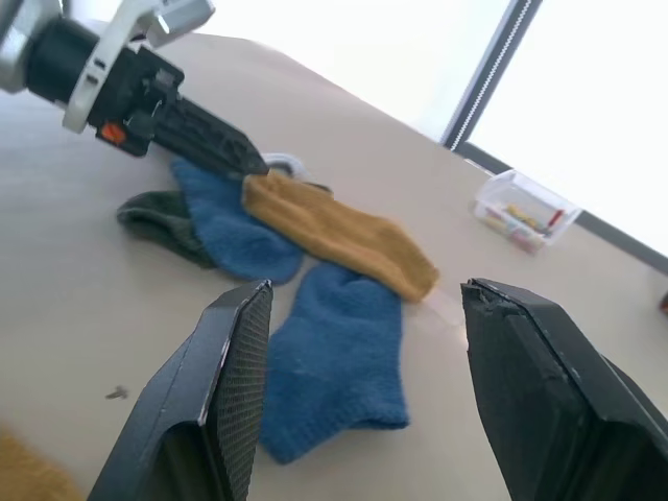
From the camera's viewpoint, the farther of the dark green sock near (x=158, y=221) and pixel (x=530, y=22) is pixel (x=530, y=22).
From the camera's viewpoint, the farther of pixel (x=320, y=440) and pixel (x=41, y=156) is pixel (x=41, y=156).
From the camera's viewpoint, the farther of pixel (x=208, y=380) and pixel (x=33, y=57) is pixel (x=33, y=57).
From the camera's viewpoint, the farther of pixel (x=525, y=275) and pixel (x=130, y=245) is pixel (x=525, y=275).
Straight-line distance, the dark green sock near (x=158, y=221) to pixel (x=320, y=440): 172 millimeters.
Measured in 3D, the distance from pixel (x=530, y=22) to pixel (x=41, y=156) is 790 millimeters.
